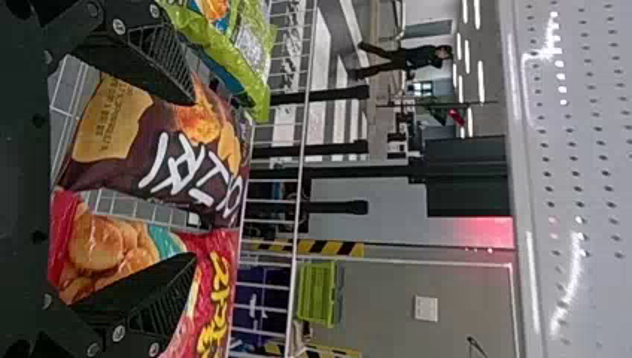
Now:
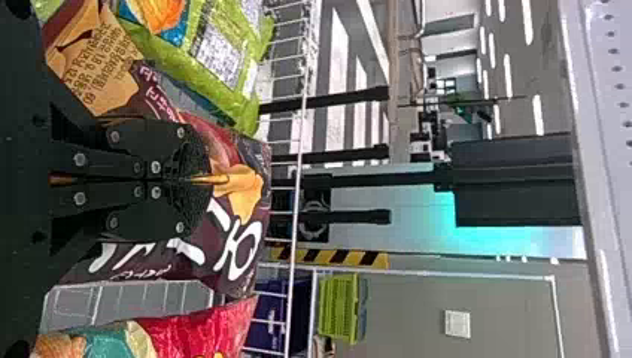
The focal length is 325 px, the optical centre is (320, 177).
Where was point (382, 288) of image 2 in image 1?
[357, 275]
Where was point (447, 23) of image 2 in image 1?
[427, 27]
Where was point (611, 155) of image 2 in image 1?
[533, 136]
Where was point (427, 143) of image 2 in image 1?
[403, 144]
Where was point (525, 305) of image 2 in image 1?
[487, 290]
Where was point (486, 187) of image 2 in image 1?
[455, 180]
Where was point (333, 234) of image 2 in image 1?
[312, 224]
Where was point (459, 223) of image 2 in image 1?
[430, 213]
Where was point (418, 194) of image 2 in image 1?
[393, 186]
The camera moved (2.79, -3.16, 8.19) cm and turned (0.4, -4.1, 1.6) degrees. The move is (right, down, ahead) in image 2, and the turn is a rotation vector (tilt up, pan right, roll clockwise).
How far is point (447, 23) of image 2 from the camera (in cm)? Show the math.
Match in image 1: (427, 27)
Lens distortion: small
Without the rotation = (427, 27) rotated by (-0.4, 4.1, -1.6) degrees = (449, 23)
Disparity in x = 449 − 447 = 2 px, too small to triangulate
Depth by eye ≈ 664.2 cm
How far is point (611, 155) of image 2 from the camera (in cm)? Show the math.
Match in image 1: (533, 136)
Lens distortion: small
Without the rotation = (533, 136) rotated by (-0.4, 4.1, -1.6) degrees = (566, 130)
Disparity in x = 566 − 611 = -45 px
Pixels from centre = 566 − 320 = 246 px
Depth = (focal length × move right − pixels from centre × move ahead) / disparity = (325 × 2.79 − 246 × 8.19) / (-45) = (906.75 − 2014.74) / (-45) = -1107.99 / (-45) = 24.6 cm
